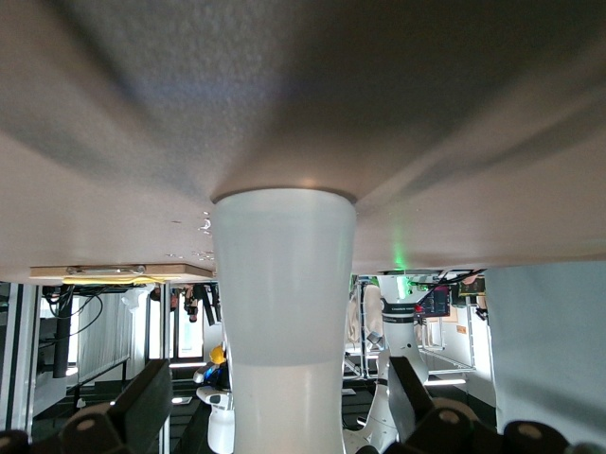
The point at (517, 46) is at a depth of 66 millimeters.
The point at (334, 61) is at a depth of 69 millimeters.
The point at (120, 86) is at a depth of 75 millimeters.
The point at (362, 218) is at a depth of 229 millimeters.
